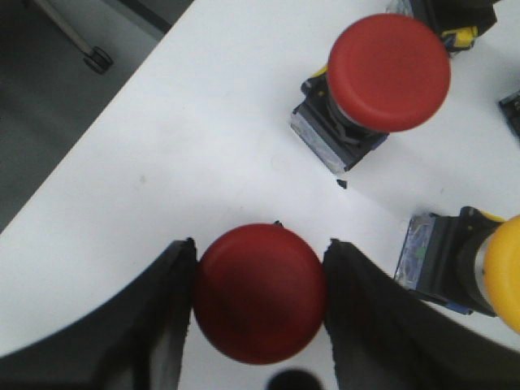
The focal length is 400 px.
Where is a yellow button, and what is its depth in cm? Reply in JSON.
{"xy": [502, 253], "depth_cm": 11.7}
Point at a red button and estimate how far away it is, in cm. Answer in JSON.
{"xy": [388, 62], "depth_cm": 12.3}
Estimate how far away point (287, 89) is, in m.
0.199
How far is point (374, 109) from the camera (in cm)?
12.1
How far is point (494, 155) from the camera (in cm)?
20.1
